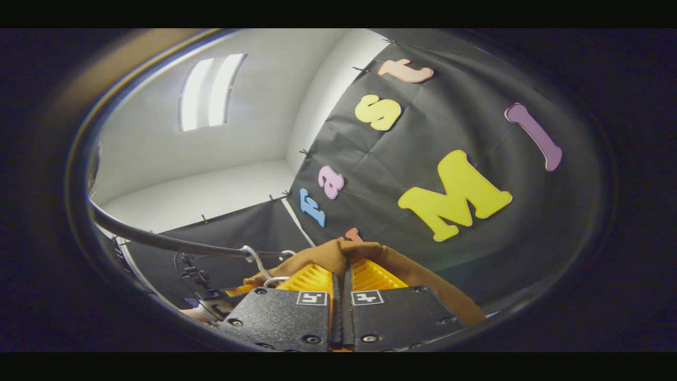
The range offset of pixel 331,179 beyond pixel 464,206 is 46.6 centimetres.
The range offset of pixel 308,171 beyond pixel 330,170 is 17.1 centimetres.
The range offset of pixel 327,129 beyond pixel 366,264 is 66.4 centimetres.
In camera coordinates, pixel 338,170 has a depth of 81.5 centimetres.
